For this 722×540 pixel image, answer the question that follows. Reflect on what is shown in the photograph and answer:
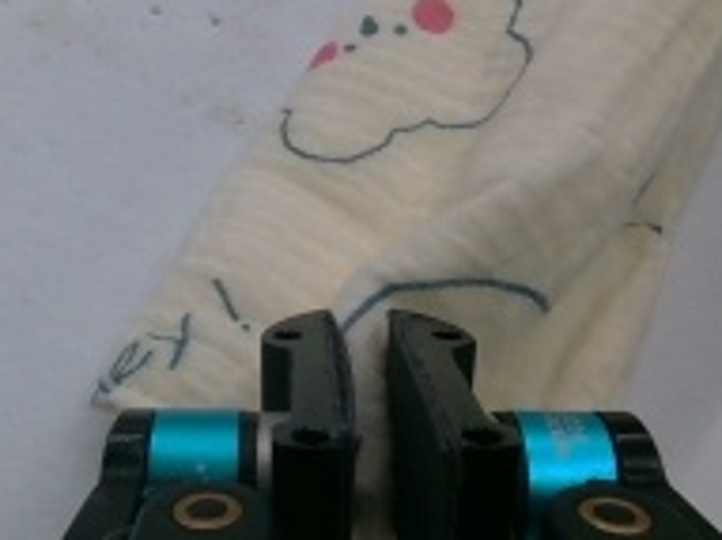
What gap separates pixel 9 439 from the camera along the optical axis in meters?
0.122

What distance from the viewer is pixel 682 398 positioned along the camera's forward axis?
146 millimetres

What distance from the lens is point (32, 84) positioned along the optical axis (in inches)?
6.85

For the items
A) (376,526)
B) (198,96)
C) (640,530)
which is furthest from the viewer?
(198,96)

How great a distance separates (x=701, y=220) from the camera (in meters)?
0.174

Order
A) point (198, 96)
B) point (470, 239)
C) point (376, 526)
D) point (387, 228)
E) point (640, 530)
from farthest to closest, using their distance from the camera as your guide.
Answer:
point (198, 96) > point (387, 228) > point (470, 239) > point (376, 526) > point (640, 530)

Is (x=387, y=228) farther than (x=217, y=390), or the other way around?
(x=387, y=228)

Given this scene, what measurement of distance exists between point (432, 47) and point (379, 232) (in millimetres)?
59

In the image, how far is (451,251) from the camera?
12.7cm

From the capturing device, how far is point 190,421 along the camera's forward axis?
0.085m

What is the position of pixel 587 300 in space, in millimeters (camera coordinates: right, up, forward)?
(39, -6, 146)

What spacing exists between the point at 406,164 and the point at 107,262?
6.1cm

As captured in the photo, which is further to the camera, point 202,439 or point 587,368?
point 587,368

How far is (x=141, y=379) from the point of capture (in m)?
0.115

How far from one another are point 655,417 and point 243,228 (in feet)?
0.253

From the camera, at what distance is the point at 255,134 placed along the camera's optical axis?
0.566 feet

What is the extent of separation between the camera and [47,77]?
0.576 feet

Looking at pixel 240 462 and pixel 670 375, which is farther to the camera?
pixel 670 375

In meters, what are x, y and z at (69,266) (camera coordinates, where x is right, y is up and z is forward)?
(-0.053, 0.001, 0.145)

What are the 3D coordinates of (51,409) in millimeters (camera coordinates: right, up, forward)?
(-50, -22, 126)

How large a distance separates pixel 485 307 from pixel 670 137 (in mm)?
75
